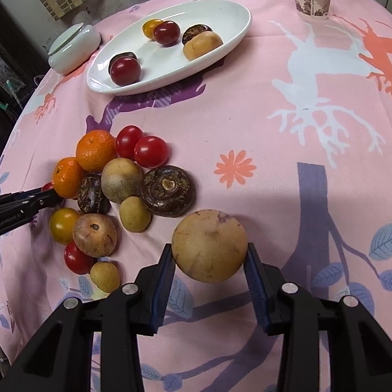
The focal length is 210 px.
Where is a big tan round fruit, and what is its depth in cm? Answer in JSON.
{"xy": [209, 245], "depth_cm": 10.1}
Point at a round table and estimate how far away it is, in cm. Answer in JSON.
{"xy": [281, 117], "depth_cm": 17.2}
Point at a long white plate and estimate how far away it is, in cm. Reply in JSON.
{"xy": [231, 31], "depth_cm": 22.1}
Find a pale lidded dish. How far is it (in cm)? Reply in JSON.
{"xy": [74, 47], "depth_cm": 28.9}
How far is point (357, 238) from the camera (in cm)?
12.7
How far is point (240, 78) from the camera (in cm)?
19.8
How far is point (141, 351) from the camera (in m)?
0.136
